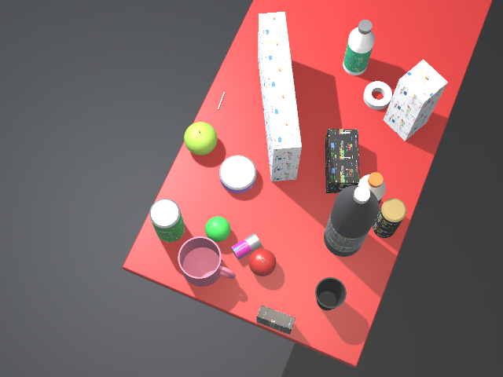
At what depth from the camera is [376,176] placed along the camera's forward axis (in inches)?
62.07

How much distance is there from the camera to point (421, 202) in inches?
104.78

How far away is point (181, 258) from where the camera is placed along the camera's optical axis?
1653 millimetres

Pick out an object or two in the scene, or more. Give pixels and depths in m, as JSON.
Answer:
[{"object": "battery", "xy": [246, 246], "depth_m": 1.669}, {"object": "bottle", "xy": [359, 49], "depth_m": 1.724}]

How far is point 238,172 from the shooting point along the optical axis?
5.654 ft

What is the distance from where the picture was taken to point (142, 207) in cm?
265.5

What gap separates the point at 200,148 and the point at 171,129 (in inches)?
41.48

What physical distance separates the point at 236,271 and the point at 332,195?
0.924 feet

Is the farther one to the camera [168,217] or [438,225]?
[438,225]

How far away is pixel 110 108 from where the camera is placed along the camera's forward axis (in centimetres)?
278.0

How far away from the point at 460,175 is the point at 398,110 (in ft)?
3.548

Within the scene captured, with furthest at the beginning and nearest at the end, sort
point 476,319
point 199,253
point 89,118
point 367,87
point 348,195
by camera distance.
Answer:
point 89,118 > point 476,319 > point 367,87 > point 199,253 > point 348,195

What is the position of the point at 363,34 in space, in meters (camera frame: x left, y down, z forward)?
(-0.251, -0.344, 1.696)

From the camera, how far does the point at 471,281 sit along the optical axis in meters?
2.569

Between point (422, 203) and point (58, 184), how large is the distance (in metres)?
1.286

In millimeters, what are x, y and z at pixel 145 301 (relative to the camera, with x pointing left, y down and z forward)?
(355, 382, 2546)

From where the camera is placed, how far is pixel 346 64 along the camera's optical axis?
1.822 metres

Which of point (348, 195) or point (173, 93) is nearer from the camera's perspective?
point (348, 195)
